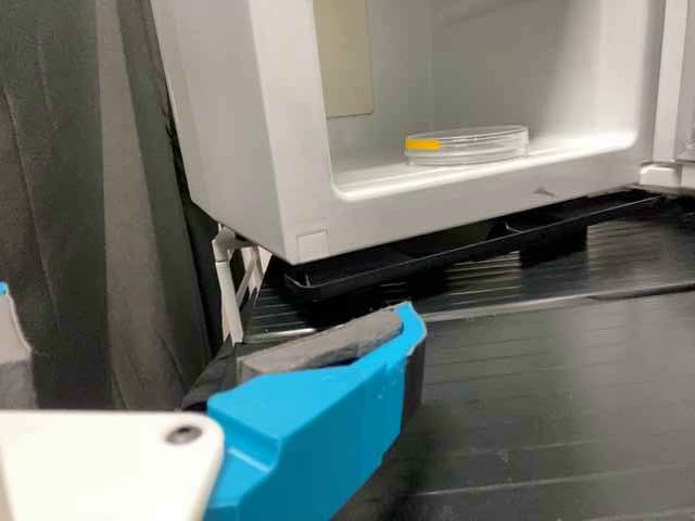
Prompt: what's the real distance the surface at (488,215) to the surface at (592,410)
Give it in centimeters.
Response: ~17.2 cm

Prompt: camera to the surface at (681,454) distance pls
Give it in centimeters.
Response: ~16.7 cm

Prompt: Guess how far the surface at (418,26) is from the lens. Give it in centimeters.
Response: ~59.3 cm

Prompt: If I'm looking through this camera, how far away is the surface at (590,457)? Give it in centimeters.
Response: ~17.0 cm

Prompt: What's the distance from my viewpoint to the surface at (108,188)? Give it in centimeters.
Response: ~68.5 cm

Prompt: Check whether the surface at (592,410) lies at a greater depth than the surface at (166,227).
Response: nope

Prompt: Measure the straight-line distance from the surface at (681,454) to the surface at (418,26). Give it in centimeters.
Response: ~54.9 cm

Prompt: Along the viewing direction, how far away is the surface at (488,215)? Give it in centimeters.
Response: ~34.2 cm

